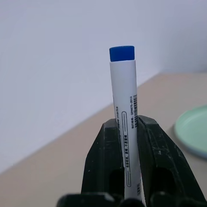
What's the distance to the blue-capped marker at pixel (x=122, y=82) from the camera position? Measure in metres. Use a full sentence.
The blue-capped marker at pixel (x=122, y=82) lies at roughly 0.084 m from the camera.
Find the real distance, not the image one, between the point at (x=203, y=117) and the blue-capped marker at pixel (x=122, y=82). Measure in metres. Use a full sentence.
The point at (x=203, y=117) and the blue-capped marker at pixel (x=122, y=82) sit about 0.431 m from each other.
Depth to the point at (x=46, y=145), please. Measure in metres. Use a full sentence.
The point at (x=46, y=145) has a depth from the camera of 0.577 m.
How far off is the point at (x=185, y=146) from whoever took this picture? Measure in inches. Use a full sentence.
The z-distance from the camera to the point at (x=185, y=146) is 14.6 in.
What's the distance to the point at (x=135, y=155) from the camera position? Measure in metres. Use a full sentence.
The range from the camera to the point at (x=135, y=155) is 0.091 m.
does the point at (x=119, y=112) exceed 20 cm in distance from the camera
No.
